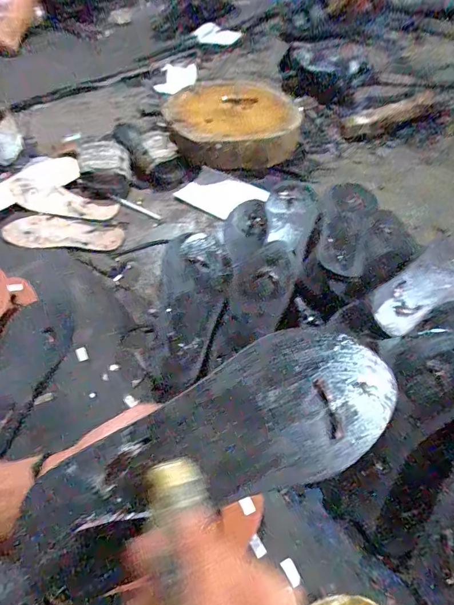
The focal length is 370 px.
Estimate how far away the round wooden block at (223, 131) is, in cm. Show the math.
Endpoints: (163, 117), (302, 117)
Actual span ≈ 35.5 cm
Span in the image = 302 - 163 = 139 px
Depth = focal length * actual span / span in the image = 370 * 35.5 / 139 = 94.5 cm
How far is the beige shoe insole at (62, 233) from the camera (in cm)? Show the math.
Endpoints: (0, 229), (124, 235)
Actual span ≈ 25.9 cm
Span in the image = sqrt((124 - 0)^2 + (235 - 229)^2) = 124 px
Depth = focal length * actual span / span in the image = 370 * 25.9 / 124 = 77.3 cm
